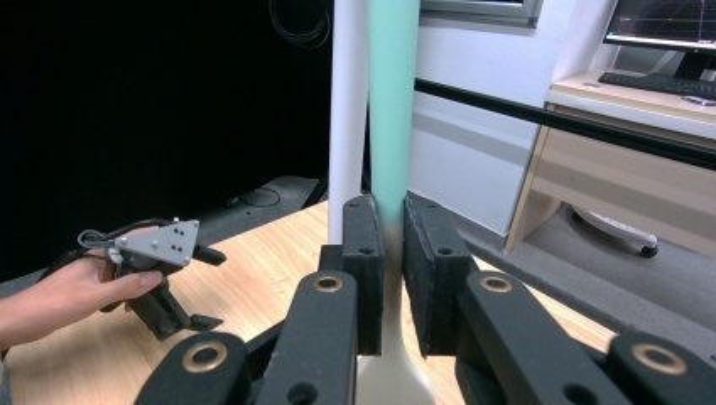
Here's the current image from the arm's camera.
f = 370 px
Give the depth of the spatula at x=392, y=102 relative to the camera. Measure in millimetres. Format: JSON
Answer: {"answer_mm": 84}
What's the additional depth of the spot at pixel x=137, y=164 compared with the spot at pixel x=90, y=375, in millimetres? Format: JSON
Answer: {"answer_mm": 1009}
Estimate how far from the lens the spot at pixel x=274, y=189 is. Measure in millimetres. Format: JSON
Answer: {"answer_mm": 2050}
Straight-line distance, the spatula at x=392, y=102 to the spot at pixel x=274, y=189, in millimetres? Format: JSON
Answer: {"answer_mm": 2021}
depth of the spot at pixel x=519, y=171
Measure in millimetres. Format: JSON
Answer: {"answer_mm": 1482}
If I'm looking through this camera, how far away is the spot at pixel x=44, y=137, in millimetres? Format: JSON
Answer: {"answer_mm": 1179}
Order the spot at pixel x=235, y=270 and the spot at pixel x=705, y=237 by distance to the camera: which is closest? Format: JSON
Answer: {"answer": "spot at pixel x=235, y=270"}
